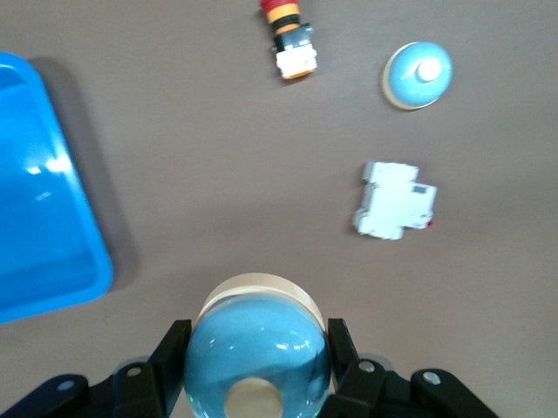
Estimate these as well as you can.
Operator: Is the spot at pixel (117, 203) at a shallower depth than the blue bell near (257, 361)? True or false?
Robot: false
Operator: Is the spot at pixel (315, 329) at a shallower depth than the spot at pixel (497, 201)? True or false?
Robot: true
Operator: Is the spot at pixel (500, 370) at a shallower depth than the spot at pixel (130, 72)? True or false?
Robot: false
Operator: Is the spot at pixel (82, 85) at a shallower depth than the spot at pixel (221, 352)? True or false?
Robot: false
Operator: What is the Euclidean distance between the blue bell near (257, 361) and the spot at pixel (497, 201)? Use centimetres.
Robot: 37cm
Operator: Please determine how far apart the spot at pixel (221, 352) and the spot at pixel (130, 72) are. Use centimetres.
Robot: 33cm
